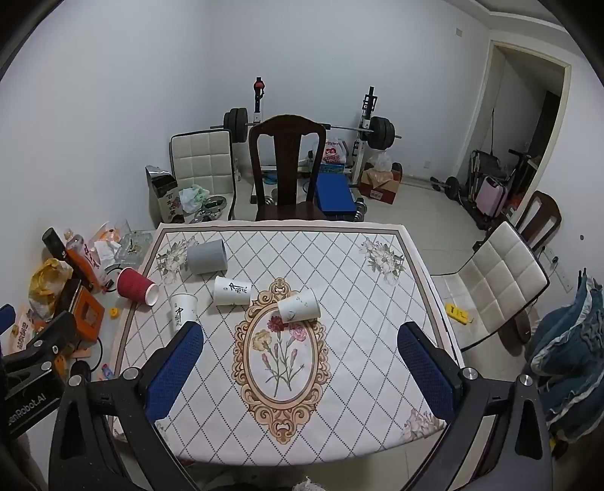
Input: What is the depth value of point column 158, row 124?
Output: 101.5 cm
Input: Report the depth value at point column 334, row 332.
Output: 54.8 cm
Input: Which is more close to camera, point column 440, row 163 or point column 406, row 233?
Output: point column 406, row 233
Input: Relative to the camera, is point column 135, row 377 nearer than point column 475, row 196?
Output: yes
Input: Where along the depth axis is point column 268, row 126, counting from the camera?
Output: 111.9 cm
